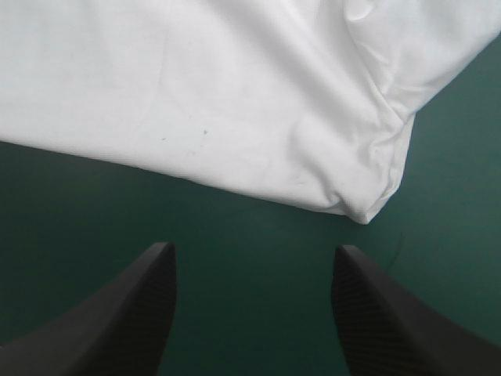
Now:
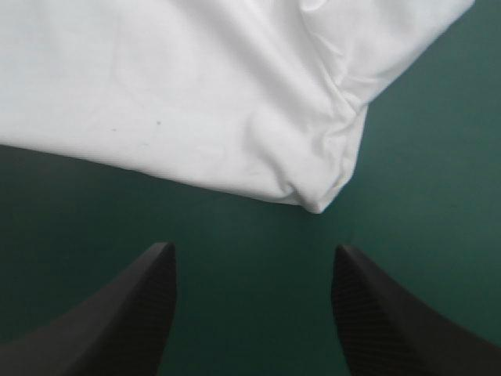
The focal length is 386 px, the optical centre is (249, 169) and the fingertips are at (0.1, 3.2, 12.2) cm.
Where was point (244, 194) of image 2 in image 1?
[289, 203]
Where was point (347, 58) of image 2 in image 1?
[394, 66]
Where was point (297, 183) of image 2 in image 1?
[343, 193]
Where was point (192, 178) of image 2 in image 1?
[238, 187]
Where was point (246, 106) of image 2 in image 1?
[290, 116]
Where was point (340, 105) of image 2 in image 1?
[386, 114]
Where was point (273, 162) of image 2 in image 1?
[319, 171]
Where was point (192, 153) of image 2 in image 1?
[237, 161]
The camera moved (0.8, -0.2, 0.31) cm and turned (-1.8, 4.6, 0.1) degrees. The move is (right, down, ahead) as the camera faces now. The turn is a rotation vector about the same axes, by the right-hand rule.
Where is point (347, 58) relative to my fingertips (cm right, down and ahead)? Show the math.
Match in image 1: (394, 66)
Lens distortion: small, but the parallax is too slight for a reliable depth
Estimated depth: about 21.6 cm
Right of the camera = (x - centre x) * depth / focal length = (347 - 249) * 21.6 / 386 = 5.5 cm
Down from the camera = (y - centre y) * depth / focal length = (58 - 169) * 21.6 / 386 = -6.2 cm
From the fingertips = (right, down, depth) - fingertips = (5.5, -6.2, 21.6) - (0.1, 3.2, 12.2) = (5.4, -9.4, 9.4) cm
Between the fingers? no
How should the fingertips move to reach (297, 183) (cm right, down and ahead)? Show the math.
Match in image 1: (343, 193)
Lens distortion: small
Corrected for the turn = (343, 193) rotated by (1.8, -4.6, -0.1) degrees = (311, 180)
Disparity in x = 311 - 297 = 14 px
Pixels from centre = 311 - 249 = 62 px
Depth = (focal length * move right - pixels from centre * move ahead) / disparity = (386 * 0.8 - 62 * 0.31) / 14 = (308.8 - 19.22) / 14 = 289.58 / 14 = 20.7 cm
Right of the camera = (x - centre x) * depth / focal length = (297 - 249) * 20.7 / 386 = 2.6 cm
Down from the camera = (y - centre y) * depth / focal length = (183 - 169) * 20.7 / 386 = 0.8 cm
From the fingertips = (right, down, depth) - fingertips = (2.6, 0.8, 20.7) - (0.1, 3.2, 12.2) = (2.5, -2.4, 8.5) cm
Between the fingers? no
